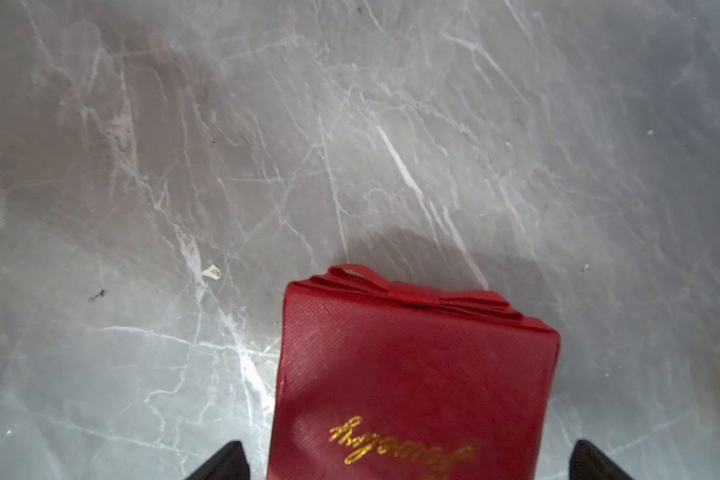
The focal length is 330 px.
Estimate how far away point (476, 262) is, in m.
0.131
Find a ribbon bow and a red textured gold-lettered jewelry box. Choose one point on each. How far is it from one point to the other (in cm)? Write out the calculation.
Ribbon bow: at (360, 281), depth ≈ 10.8 cm
Red textured gold-lettered jewelry box: at (415, 373), depth ≈ 10.0 cm
Gap in the image plane ≈ 3.2 cm
Depth gap = 10.8 - 10.0 = 0.8 cm
Total distance = sqrt(gap in the image plane^2 + depth gap^2) = sqrt(3.2^2 + 0.8^2) = 3.3 cm
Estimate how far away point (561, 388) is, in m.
0.131
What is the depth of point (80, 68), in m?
0.141
